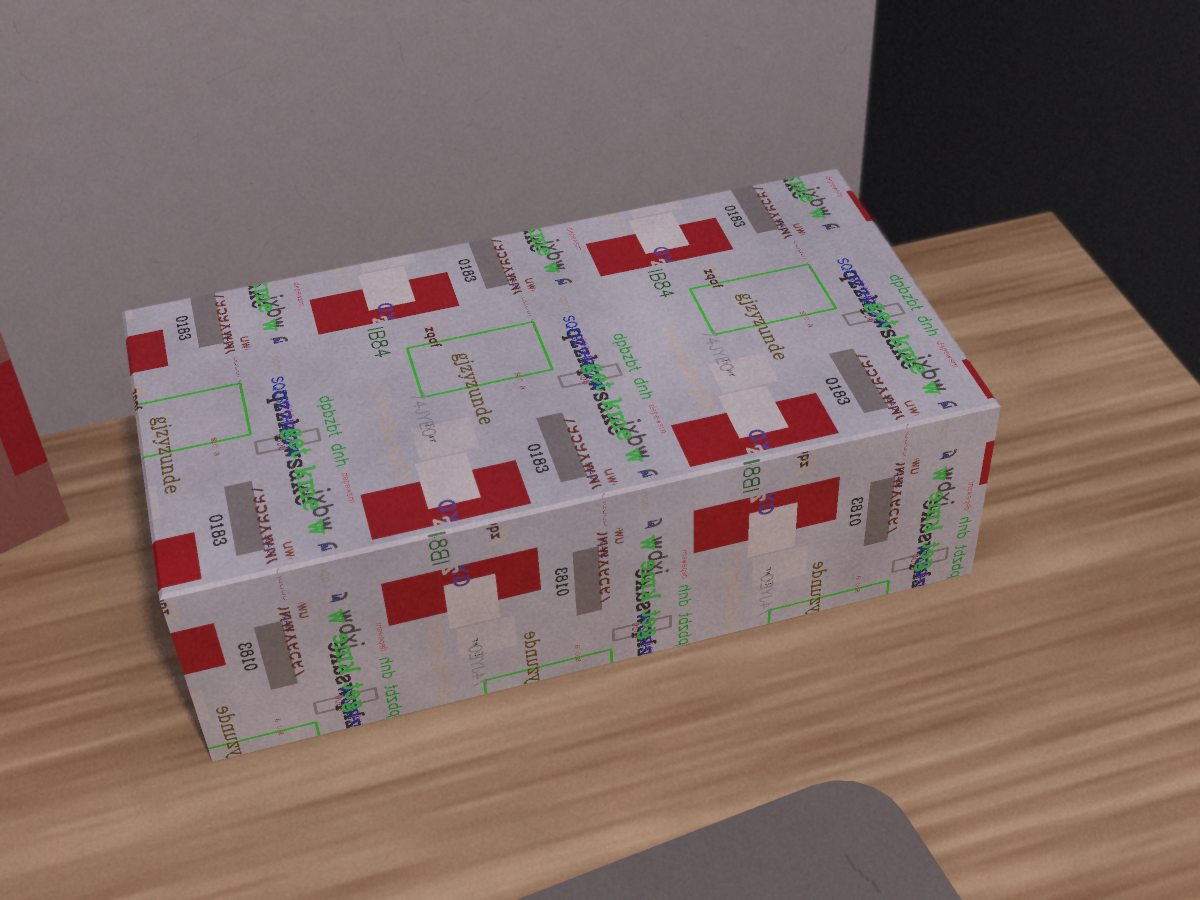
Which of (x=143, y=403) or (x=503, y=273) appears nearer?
(x=143, y=403)

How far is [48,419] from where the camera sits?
2.116 feet

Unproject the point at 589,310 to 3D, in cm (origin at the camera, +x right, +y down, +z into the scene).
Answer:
(-0.2, -3.3, 39.6)

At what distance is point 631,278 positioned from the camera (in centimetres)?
40.4

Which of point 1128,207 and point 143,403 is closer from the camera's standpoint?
point 143,403

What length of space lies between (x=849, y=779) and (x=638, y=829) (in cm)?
4.7

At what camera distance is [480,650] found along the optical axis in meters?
0.38

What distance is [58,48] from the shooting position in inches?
21.55

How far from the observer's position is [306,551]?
34.4cm

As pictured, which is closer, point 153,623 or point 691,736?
point 691,736

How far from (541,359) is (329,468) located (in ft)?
0.18

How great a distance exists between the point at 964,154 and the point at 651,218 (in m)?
1.74

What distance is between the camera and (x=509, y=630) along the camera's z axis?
1.224ft

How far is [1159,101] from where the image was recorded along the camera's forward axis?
7.051 feet

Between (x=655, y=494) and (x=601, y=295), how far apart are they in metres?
0.06

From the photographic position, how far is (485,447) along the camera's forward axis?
1.195ft

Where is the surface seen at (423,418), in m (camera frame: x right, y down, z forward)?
(-0.039, -0.007, 0.371)
